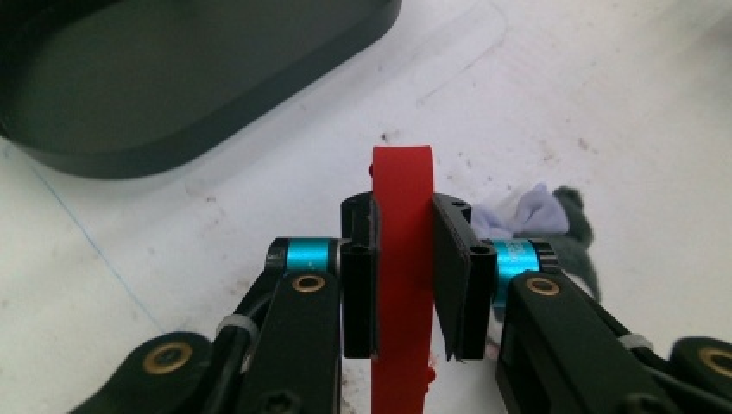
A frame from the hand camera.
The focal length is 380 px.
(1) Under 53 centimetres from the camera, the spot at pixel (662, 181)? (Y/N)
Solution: Y.
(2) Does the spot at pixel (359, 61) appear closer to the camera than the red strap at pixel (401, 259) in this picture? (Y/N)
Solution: N.
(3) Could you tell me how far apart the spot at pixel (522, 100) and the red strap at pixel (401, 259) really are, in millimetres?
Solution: Approx. 227 millimetres.
